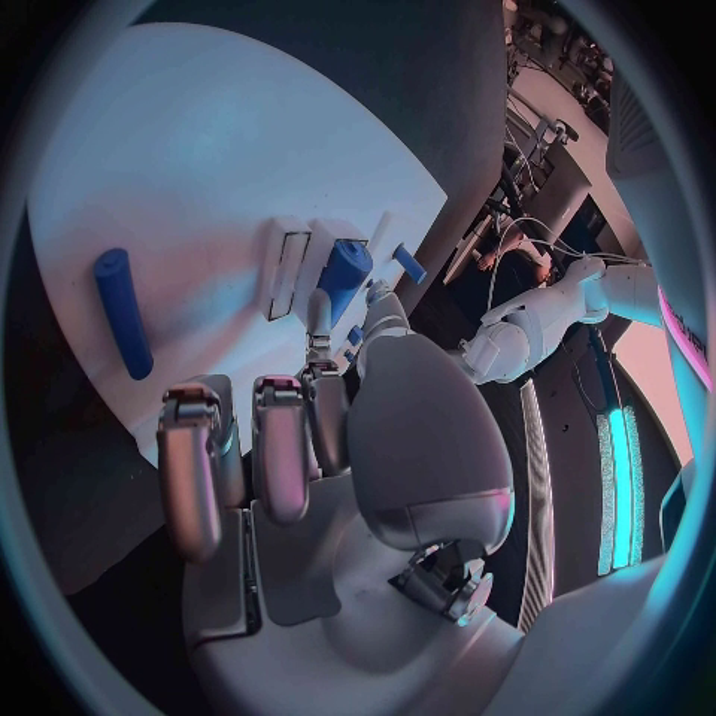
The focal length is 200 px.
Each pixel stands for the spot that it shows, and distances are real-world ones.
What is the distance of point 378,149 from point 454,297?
2.30m

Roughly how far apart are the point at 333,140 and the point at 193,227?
0.254 ft

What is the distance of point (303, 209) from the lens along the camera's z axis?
10.3cm

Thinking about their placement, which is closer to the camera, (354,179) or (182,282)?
(182,282)

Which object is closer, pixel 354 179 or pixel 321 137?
pixel 321 137

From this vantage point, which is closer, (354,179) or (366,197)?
(354,179)

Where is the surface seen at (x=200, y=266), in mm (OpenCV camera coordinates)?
(-72, -35, 76)

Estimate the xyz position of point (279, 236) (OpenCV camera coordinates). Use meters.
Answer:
(-0.038, -0.051, 0.094)

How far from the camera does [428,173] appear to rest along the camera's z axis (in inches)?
6.76

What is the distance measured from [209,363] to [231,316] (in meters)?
0.03

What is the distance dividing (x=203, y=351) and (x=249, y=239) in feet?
0.21

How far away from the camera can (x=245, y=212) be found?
7.8 centimetres

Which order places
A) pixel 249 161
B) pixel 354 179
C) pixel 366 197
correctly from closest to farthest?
pixel 249 161 → pixel 354 179 → pixel 366 197

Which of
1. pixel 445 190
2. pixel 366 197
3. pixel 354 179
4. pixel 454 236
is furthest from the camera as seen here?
pixel 454 236

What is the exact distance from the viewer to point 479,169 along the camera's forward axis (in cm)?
26.6

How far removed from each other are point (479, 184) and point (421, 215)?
26.7cm

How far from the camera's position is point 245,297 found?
0.11 m

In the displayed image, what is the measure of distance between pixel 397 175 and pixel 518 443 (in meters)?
2.65

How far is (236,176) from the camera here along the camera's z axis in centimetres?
6.4

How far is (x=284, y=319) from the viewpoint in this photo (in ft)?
0.53

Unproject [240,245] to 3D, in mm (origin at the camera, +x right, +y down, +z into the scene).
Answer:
(-57, -46, 88)

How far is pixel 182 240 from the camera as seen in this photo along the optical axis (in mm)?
62

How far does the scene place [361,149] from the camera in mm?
100
